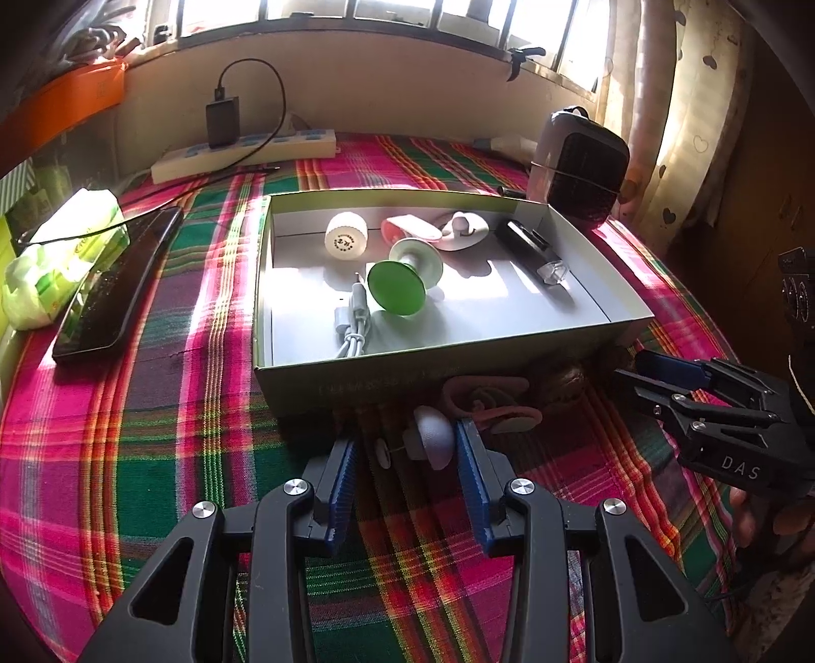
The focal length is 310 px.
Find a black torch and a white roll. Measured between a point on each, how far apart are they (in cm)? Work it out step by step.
Black torch: pixel (530, 250), depth ≈ 22.1 cm
White roll: pixel (345, 238), depth ≈ 18.6 cm
Gap across the image ≈ 13.4 cm
Depth gap = 22.1 − 18.6 = 3.5 cm
Distance = √(gap across the image² + depth gap²) = √(13.4² + 3.5²) = 13.8 cm
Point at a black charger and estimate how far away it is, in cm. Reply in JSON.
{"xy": [223, 123], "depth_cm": 26.9}
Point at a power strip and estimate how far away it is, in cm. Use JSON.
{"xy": [285, 150], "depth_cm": 31.2}
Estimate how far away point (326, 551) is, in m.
0.063
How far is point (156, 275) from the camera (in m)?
0.168
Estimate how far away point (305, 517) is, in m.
0.069
